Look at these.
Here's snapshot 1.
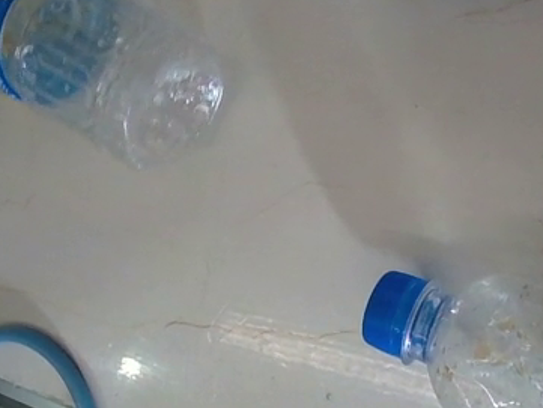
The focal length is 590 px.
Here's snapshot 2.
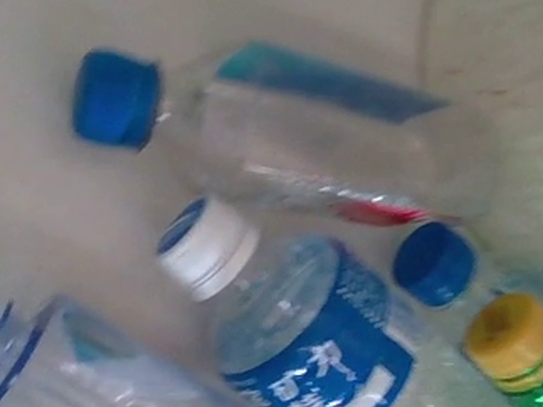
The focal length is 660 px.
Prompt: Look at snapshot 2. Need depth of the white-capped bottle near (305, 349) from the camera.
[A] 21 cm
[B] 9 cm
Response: A

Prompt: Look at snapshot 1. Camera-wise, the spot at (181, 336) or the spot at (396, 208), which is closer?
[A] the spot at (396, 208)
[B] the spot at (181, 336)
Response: A

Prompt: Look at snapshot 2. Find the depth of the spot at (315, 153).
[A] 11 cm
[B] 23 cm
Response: B

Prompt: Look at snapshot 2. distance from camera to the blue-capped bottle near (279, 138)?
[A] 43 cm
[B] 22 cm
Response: B

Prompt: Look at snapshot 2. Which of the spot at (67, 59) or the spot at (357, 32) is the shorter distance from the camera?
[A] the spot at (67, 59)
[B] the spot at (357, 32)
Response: A

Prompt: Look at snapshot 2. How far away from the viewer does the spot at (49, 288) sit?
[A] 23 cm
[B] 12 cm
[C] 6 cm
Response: A

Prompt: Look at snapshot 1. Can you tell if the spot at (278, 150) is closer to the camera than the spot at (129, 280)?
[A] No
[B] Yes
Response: B

